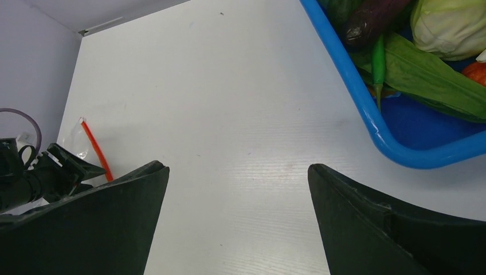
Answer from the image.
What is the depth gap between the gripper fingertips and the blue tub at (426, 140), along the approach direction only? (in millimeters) 127
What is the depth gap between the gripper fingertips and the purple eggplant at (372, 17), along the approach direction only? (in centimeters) 21.2
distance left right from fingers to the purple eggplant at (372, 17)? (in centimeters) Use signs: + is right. +15.7
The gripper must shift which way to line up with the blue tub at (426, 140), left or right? right
